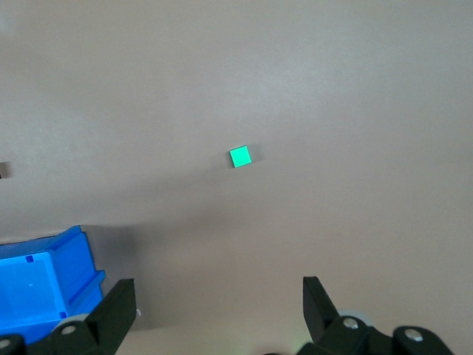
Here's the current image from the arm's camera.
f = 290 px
how far do the fingers have to go forward to get to the bright green cube
(Unit: meters) 0.425 m in the pointing direction.
how much left or right till im lined up with the bright green cube
(Unit: meters) 0.019 m right to line up with the bright green cube.
If I want the jaws centered on the bright green cube vertically in the wrist view, how far up or down do I go (meters)? Offset is 0.059 m up.
